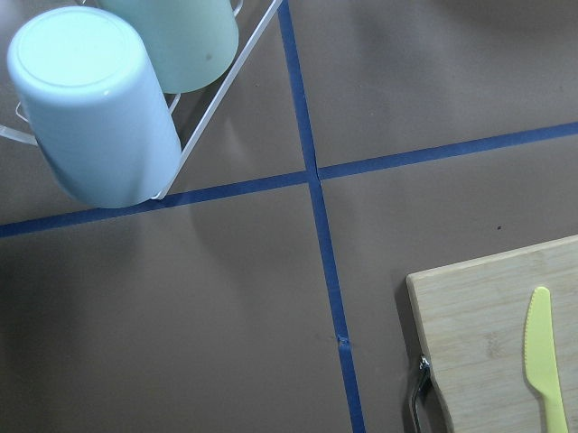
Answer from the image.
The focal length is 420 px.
From this vantage point, how far off is the surface at (240, 154), in centimetres?
33.0cm.
Guess how far the surface at (421, 175) is from the lens. I need it in centimetres.
32.8cm.
Could you tell me how far apart the surface at (275, 417) and the surface at (275, 325) really are, in centimetres?
7.1cm.
Tell me how far into the scene the surface at (275, 325) sits, measured from the camera. I need it in centimetres.
32.6cm.
Work out how far the surface at (71, 411) is from the camera's viewpoint. I need it in centimetres.
32.5cm.
The surface at (275, 417) — depth, in centimetres?
32.5cm.
Estimate how far the surface at (106, 226) lies from the surface at (71, 411) in the physical scene. I need it in centimetres.
14.6cm.
